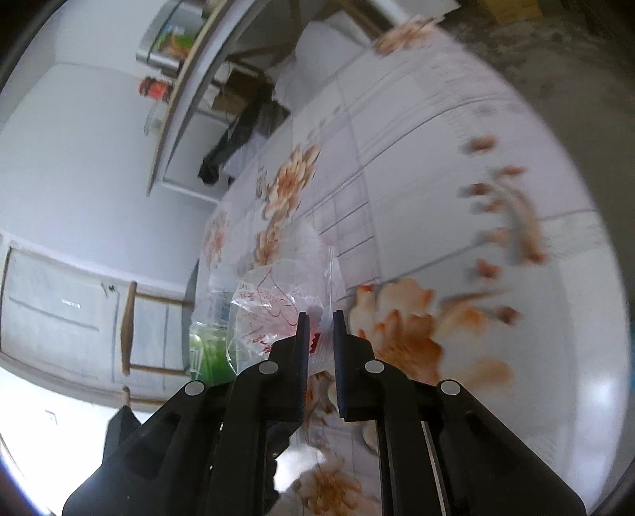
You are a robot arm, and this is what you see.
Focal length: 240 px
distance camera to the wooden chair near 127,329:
0.834 m
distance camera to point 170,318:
1.558 m
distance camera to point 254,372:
0.073 m
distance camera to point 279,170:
0.302 m
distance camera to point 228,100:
1.222 m
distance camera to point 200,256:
0.576 m
